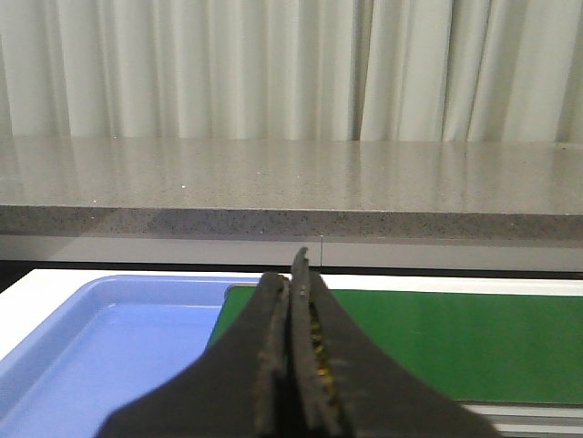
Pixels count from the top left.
**Exercise: find the lateral displacement from the fingertips to the blue tray at (109, 337).**
7 inches to the left

**How much more forward travel do the fingers need to be level with the blue tray at (109, 337)?**
11 inches

**Along the hand's up/down axis, how far is the blue tray at (109, 337) from the gripper's pointing line?**
9 inches down

